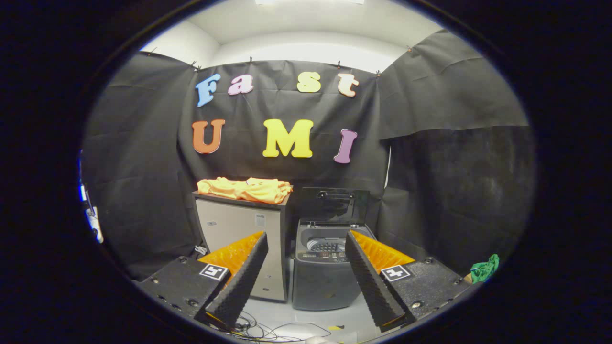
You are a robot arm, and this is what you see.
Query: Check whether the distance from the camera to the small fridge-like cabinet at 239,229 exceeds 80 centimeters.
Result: no
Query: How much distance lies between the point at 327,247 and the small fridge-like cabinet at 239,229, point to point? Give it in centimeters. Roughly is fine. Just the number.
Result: 47
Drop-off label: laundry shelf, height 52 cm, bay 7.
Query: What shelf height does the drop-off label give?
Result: The label gives a shelf height of 52 cm.
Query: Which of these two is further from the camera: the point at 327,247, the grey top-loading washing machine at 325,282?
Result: point at 327,247
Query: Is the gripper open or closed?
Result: The gripper is open, with a clear gap between its two fingers.
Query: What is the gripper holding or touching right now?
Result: Nothing.
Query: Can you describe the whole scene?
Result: A fisheye view shows a space hung with black cloth, with colourful letters spelling "Fast UMI" on the back curtain. Below them are a small fridge-like cabinet with yellow-orange fabric on top and a dark grey top-loading washing machine with its lid up. Two gripper fingers reach in from the bottom, and some cables lie on the pale floor.
